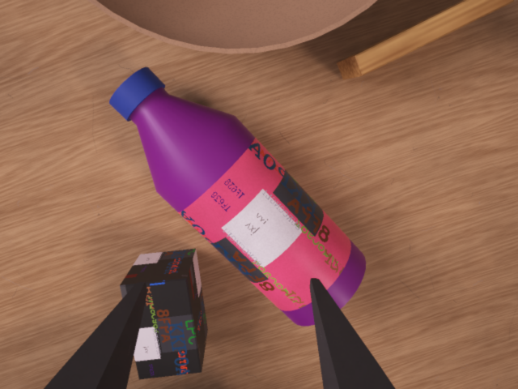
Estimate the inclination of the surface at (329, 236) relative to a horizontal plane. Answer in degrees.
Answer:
Roughly 53 degrees
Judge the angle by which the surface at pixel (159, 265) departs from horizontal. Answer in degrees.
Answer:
Roughly 90 degrees
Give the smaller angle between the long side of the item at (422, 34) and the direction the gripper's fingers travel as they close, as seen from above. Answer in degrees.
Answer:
Roughly 25 degrees
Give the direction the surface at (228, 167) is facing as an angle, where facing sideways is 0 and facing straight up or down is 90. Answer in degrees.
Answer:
Roughly 67 degrees
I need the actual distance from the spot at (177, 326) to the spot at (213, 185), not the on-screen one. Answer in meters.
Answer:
Roughly 0.098 metres
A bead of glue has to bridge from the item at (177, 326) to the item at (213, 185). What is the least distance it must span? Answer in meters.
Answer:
Roughly 0.023 metres
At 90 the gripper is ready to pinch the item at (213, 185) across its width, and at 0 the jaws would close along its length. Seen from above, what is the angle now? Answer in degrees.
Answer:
Roughly 48 degrees
